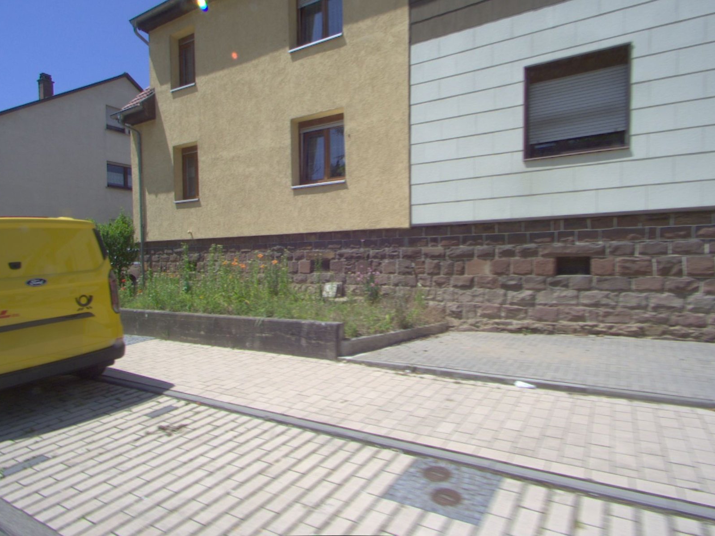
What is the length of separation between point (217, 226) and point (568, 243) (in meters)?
7.80

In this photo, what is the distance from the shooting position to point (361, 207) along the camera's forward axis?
8.73 meters

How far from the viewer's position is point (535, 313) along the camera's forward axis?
7.29 metres

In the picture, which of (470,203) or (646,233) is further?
(470,203)

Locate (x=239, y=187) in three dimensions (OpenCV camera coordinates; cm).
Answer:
(-284, -186, 1043)

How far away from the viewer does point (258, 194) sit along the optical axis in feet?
33.3

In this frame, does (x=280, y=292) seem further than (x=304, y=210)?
No

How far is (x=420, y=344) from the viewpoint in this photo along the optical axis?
6.72 metres

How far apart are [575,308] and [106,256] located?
669 centimetres

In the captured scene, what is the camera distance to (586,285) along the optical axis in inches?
272

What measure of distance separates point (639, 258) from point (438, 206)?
10.3ft

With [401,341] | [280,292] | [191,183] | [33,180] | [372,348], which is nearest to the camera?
[372,348]

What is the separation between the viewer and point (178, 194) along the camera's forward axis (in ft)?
38.4

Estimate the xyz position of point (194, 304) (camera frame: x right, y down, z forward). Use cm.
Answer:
(-301, 65, 796)

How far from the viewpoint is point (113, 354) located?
16.0 feet

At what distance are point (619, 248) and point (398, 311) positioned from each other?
339 centimetres

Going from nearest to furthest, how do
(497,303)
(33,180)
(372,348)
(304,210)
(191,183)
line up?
1. (372,348)
2. (497,303)
3. (304,210)
4. (191,183)
5. (33,180)

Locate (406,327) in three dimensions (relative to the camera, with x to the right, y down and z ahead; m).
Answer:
(0.80, 0.94, 7.21)

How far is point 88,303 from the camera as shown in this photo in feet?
15.3

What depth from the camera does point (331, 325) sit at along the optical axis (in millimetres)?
6051

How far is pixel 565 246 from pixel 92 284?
6.63m

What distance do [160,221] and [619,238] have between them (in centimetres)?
1079

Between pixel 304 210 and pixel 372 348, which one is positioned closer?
pixel 372 348
